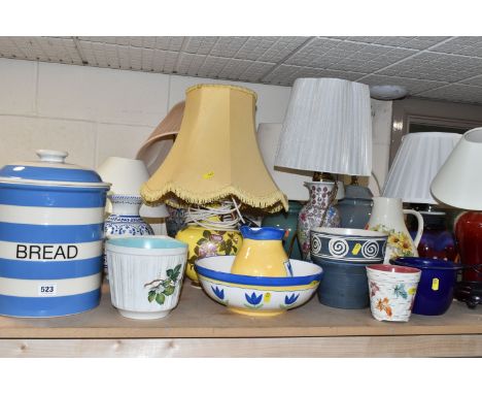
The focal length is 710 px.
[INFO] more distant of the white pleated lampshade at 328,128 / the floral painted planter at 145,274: the white pleated lampshade
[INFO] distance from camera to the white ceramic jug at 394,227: 1.7 m
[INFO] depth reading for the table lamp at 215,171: 1.6 m
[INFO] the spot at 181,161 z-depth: 1.6 m
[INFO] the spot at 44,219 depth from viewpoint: 1.4 m
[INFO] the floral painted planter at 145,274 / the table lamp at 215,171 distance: 0.3 m
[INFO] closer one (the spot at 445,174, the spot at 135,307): the spot at 135,307
